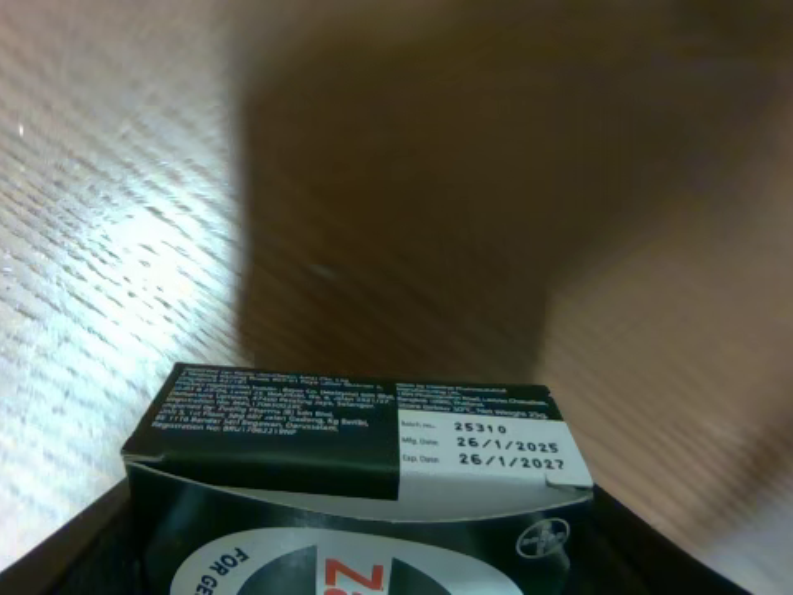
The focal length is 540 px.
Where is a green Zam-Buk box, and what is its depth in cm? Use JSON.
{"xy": [324, 485], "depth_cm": 6.9}
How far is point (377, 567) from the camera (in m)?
0.071
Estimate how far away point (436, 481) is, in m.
0.068
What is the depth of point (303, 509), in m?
0.068
